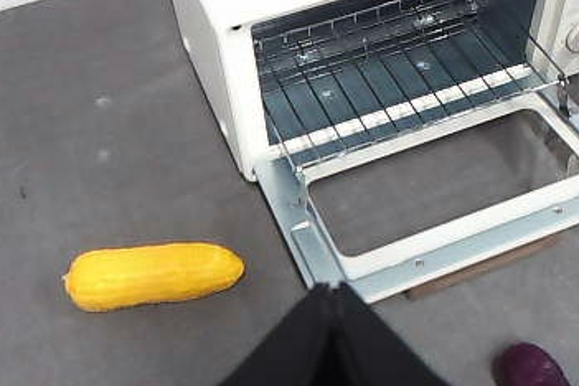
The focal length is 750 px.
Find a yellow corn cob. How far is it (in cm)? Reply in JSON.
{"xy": [108, 279], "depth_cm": 57.4}
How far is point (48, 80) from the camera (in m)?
0.779
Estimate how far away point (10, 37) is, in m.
0.826
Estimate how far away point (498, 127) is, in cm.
71.0
